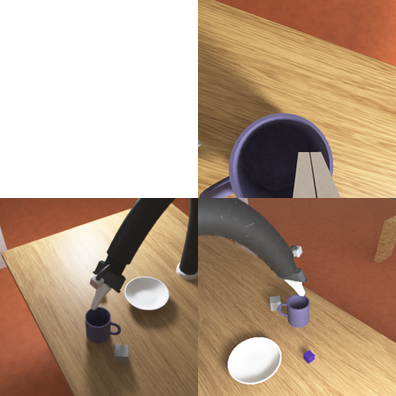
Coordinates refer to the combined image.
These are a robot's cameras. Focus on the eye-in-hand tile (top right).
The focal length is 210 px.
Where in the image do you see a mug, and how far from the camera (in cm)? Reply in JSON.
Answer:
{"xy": [270, 158], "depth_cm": 25.2}

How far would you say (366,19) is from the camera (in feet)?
3.48

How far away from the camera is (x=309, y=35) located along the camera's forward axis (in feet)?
0.96

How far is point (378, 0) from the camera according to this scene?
1091mm

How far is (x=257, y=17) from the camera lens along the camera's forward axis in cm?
28.7

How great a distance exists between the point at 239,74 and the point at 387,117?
20.7 cm

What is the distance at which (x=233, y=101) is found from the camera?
263 millimetres

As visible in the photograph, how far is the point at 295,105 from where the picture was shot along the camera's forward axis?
272 millimetres

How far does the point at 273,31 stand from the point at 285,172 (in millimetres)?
183

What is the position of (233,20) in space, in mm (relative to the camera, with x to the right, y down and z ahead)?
(-85, -105, 282)

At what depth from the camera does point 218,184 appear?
0.21 m

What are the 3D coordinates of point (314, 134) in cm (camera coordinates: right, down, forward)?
(1.6, 3.2, 19.2)

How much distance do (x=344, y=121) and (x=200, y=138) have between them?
0.18m

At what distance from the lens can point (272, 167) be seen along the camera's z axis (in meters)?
0.25
